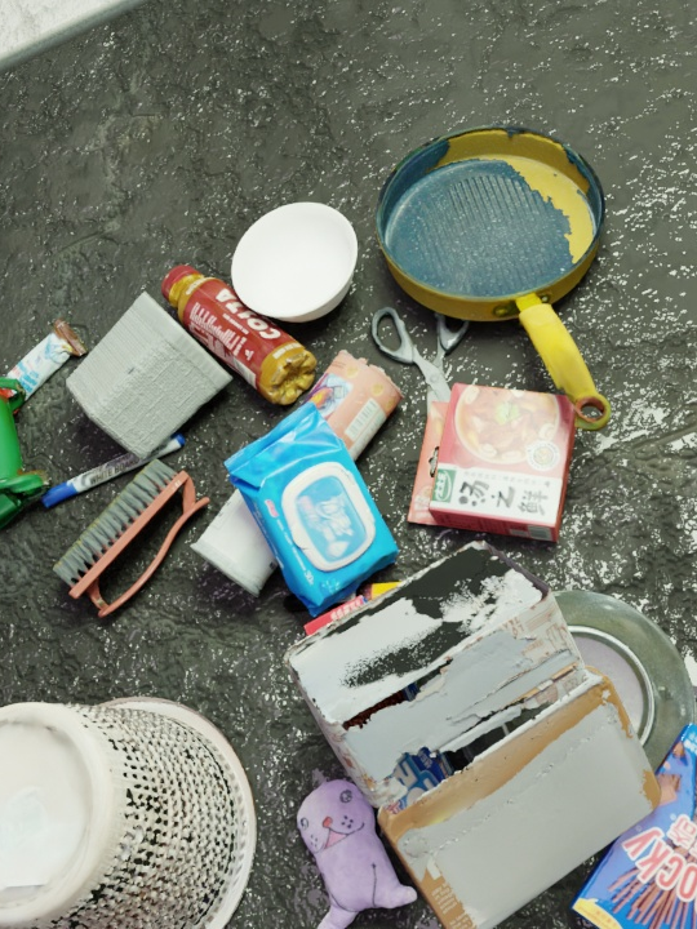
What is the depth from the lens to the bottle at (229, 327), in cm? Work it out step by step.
Edge pixels: (168, 272), (308, 390)
Real size across the line of sight ≈ 16.9 cm
Size in the image = sqrt((308 - 168)^2 + (390 - 272)^2) = 183 px
Focal length ≈ 1180 px
Depth = focal length * real size / size in the image = 1180 * 16.9 / 183 = 109.0 cm
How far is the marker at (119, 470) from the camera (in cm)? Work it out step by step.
Edge pixels: (40, 501), (184, 437)
Real size across the line of sight ≈ 14.7 cm
Size in the image = sqrt((184 - 40)^2 + (501 - 437)^2) = 158 px
Depth = focal length * real size / size in the image = 1180 * 14.7 / 158 = 109.8 cm
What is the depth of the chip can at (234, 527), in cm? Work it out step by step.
Edge pixels: (378, 366), (223, 574)
Real size across the line of sight ≈ 22.1 cm
Size in the image = sqrt((378 - 223)^2 + (574 - 366)^2) = 259 px
Depth = focal length * real size / size in the image = 1180 * 22.1 / 259 = 100.7 cm
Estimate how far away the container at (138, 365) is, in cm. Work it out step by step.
Edge pixels: (95, 424), (187, 332)
Real size across the line of sight ≈ 11.8 cm
Size in the image = sqrt((187 - 95)^2 + (424 - 332)^2) = 130 px
Depth = focal length * real size / size in the image = 1180 * 11.8 / 130 = 107.1 cm
